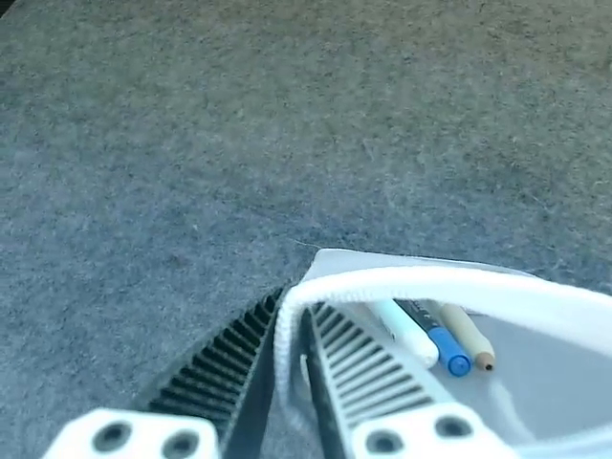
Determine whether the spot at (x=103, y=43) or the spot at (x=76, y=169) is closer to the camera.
The spot at (x=76, y=169)
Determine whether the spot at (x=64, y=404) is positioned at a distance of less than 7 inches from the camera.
No
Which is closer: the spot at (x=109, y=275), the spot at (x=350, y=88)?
The spot at (x=109, y=275)
